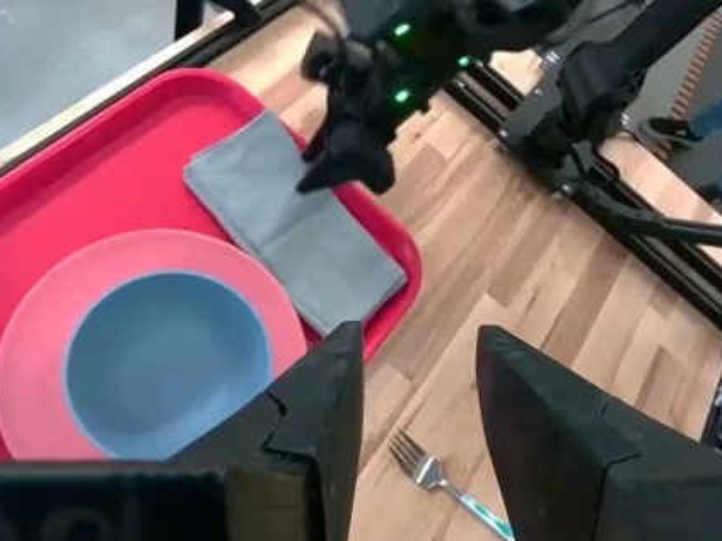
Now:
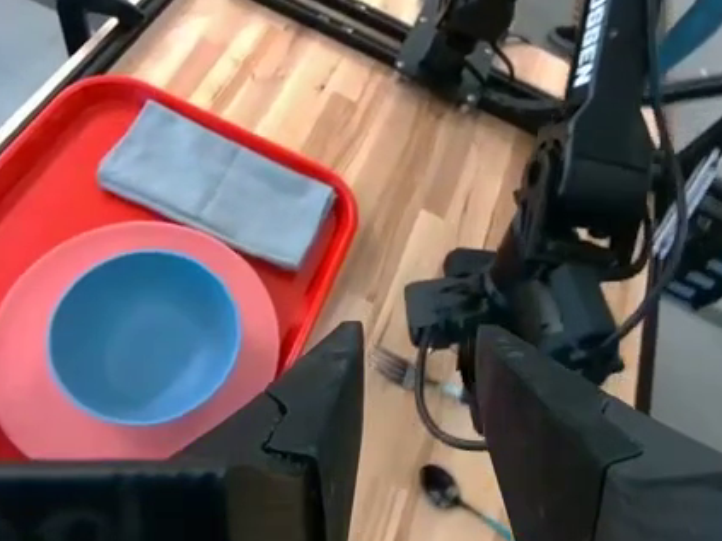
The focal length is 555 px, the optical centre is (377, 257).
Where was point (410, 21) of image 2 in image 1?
[524, 90]
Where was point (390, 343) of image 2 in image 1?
[414, 433]
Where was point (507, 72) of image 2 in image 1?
[612, 170]
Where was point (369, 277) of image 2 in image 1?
[413, 352]
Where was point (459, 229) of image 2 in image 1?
[521, 322]
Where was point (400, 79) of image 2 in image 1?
[498, 147]
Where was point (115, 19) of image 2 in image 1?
[231, 14]
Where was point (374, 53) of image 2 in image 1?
[479, 115]
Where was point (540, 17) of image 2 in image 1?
[637, 102]
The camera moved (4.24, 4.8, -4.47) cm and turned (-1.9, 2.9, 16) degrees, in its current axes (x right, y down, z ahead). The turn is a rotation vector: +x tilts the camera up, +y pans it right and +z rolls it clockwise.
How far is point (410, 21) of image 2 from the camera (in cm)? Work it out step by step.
In image 1: (524, 90)
Lens distortion: small
Corrected for the turn = (524, 90) rotated by (1.9, -2.9, -16) degrees = (442, 41)
Parallax in x = 442 − 410 = 32 px
Pixels from centre = 442 − 377 = 65 px
Depth = (focal length × move right − pixels from centre × move ahead) ÷ parallax = (555 × 4.24 − 65 × (-4.47)) ÷ 32 = (2353.2 − (-290.55)) ÷ 32 = 2643.75 ÷ 32 = 82.6 cm
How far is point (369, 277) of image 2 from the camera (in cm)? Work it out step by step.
In image 1: (413, 352)
Lens distortion: small
Corrected for the turn = (413, 352) rotated by (1.9, -2.9, -16) degrees = (407, 324)
Parallax in y = 324 − 277 = 47 px
Pixels from centre = 324 − 257 = 67 px
Depth = (focal length × move down − pixels from centre × move ahead) ÷ parallax = (555 × 4.8 − 67 × (-4.47)) ÷ 47 = (2664 − (-299.49)) ÷ 47 = 2963.49 ÷ 47 = 63.1 cm
